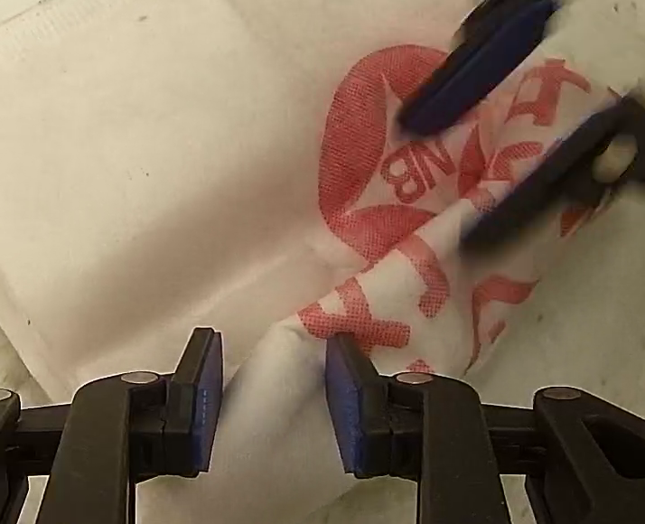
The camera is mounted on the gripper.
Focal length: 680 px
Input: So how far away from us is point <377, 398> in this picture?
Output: 4.2 inches.
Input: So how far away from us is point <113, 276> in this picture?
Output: 6.0 inches.
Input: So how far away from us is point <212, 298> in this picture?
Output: 6.3 inches.
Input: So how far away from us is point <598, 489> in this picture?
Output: 2.8 inches.
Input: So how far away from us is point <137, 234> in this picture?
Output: 6.0 inches.
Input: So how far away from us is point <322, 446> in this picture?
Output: 5.6 inches.
